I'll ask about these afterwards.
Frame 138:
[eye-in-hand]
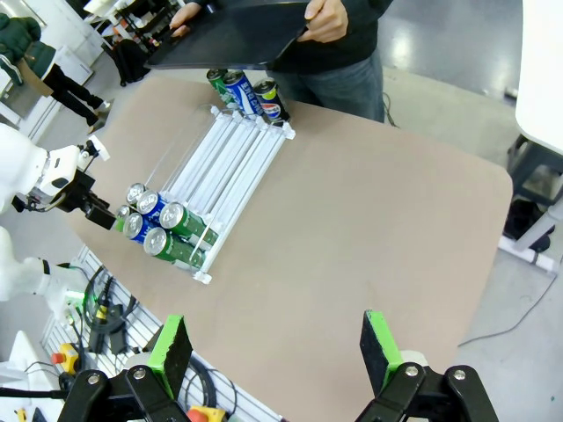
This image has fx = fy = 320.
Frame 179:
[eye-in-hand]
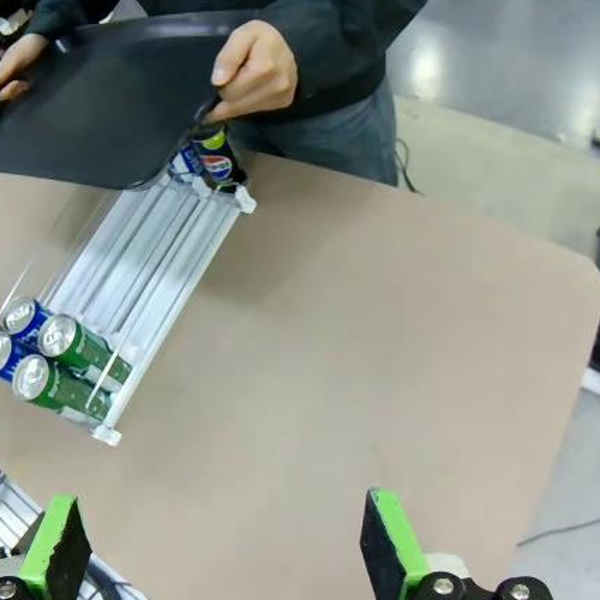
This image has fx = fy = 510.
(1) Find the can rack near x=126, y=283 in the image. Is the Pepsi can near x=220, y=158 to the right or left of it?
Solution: right
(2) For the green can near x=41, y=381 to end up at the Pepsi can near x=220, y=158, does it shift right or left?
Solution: right
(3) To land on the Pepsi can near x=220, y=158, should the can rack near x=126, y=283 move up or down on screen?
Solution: up
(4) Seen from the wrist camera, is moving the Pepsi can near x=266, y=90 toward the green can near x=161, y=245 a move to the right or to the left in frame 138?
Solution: left
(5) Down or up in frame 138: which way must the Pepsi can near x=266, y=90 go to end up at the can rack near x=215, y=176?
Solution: down
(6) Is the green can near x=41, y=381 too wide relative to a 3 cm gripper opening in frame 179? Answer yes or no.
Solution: yes
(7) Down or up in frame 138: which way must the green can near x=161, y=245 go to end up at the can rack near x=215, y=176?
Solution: up
